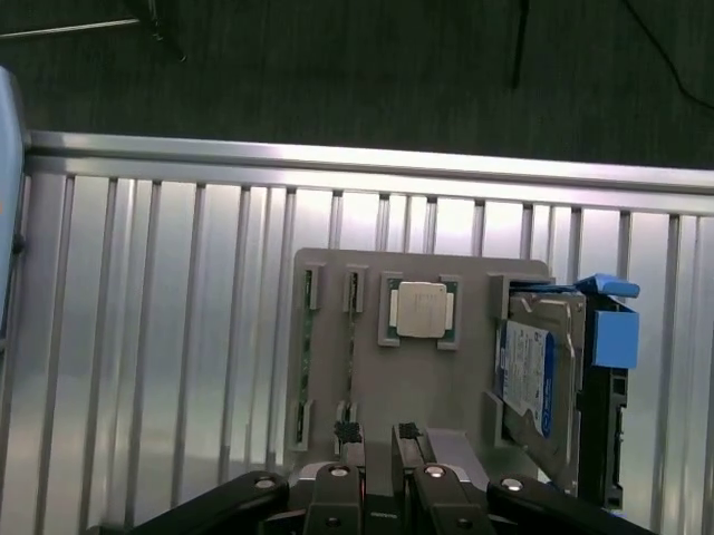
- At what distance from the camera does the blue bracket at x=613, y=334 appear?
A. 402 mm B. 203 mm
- B
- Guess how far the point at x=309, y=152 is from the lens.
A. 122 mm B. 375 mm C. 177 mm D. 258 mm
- B
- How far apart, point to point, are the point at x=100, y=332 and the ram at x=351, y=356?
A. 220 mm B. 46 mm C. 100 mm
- A
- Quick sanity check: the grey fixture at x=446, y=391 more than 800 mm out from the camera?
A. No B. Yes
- A
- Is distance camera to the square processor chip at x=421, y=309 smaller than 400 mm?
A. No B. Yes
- B
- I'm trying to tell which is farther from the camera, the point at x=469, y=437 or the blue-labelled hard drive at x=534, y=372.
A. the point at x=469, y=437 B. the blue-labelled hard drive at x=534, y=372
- A
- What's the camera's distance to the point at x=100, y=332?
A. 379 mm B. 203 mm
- A
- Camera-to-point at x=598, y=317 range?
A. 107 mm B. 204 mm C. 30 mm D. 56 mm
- B
